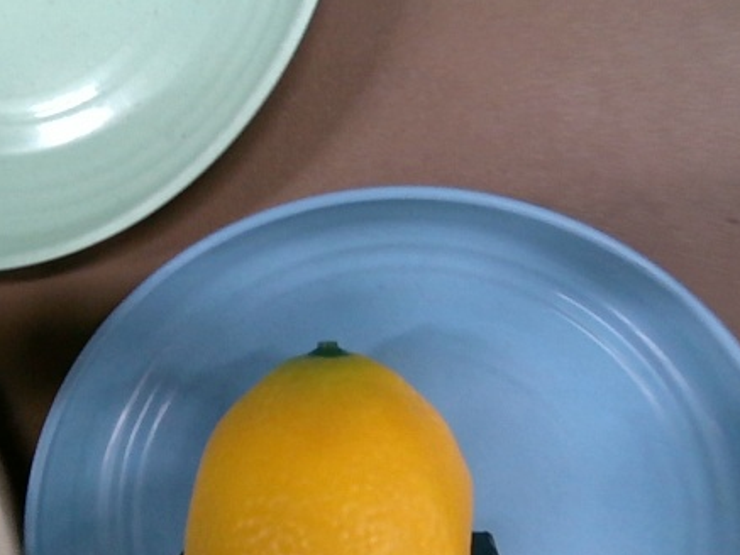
- what depth is the blue plate seen at (630, 423) at
(in inches) A rough figure will do. Digits only.
= 6
- Checking: how far is the spot at (41, 396) from my camera right now, in inches? A rough figure will do. Digits only.
= 7
- Please report the distance between the lens and the lemon seen at (329, 533). (in inches) A rough figure will do. Digits only.
= 4
